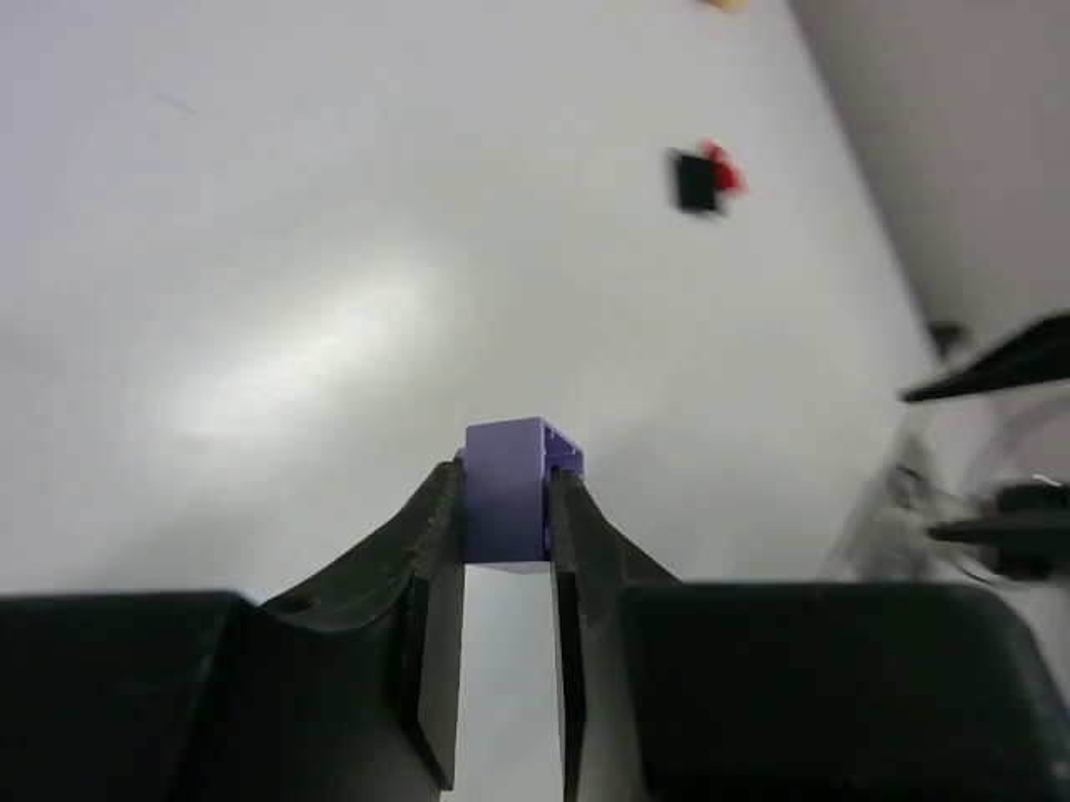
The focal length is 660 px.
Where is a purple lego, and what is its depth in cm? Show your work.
Pixel: (510, 458)
Edges: (518, 420), (529, 562)
Size in pixels = √((529 - 518)² + (562 - 420)²) = 142 px
Actual size ≈ 3.0 cm
Depth = focal length × actual size / size in pixels = 660 × 3.0 / 142 = 13.9 cm
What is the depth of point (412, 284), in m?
0.385
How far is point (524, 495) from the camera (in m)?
0.135
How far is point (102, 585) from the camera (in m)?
0.279
